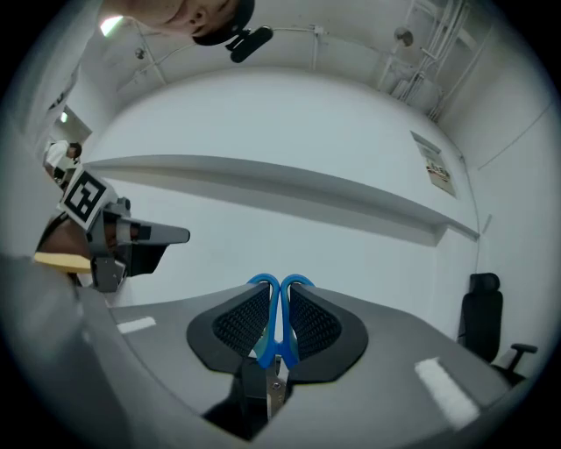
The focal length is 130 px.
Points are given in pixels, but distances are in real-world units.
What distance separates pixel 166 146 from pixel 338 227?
1.12 m

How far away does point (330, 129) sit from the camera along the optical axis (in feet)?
2.01

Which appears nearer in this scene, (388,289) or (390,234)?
(388,289)

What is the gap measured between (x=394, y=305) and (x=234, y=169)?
110.7 centimetres

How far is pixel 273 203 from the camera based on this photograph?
26.30 inches

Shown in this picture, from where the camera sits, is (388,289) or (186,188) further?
(186,188)

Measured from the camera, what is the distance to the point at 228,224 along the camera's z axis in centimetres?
63.8

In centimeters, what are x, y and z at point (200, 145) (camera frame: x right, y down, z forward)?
(-43.1, -40.5, 58.5)

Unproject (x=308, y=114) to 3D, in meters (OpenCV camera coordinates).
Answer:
(0.164, -0.631, 0.651)

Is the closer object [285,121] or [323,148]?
[323,148]

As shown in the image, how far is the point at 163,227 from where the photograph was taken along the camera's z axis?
0.15 metres

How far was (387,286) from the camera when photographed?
0.53 m

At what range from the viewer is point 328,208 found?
0.66 m

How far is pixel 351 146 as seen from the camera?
57.4 cm

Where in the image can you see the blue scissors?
[278,321]

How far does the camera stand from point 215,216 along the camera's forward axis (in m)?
0.65

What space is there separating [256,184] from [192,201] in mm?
388
